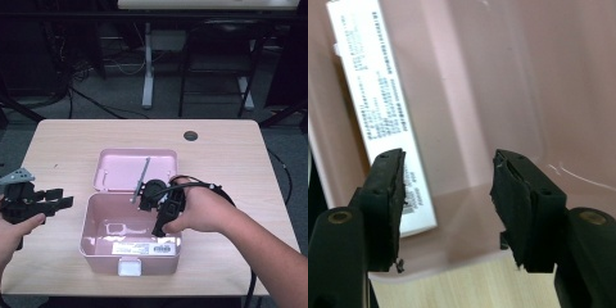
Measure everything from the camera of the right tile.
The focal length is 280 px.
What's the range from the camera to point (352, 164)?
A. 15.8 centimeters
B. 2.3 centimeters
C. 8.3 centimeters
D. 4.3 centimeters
A
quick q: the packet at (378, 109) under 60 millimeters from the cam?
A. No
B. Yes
A
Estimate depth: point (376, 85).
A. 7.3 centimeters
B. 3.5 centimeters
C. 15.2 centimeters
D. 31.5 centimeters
C
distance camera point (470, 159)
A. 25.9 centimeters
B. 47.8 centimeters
A
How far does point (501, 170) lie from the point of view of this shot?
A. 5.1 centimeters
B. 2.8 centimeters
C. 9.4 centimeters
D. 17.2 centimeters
C
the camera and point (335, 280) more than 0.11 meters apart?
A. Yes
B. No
B
